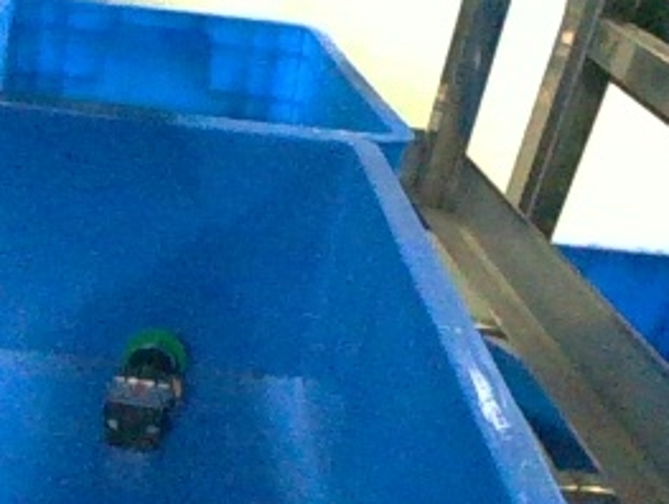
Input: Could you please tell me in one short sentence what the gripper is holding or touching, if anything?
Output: No gripper is visible in the photo, so nothing can be seen being held or touched.
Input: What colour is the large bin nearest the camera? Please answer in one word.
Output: Blue
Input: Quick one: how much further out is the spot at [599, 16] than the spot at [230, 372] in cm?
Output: 32 cm.
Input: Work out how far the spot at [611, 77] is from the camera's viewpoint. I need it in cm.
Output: 100 cm.
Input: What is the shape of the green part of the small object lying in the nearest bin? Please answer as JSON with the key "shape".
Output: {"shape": "round"}
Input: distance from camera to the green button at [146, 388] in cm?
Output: 58 cm.
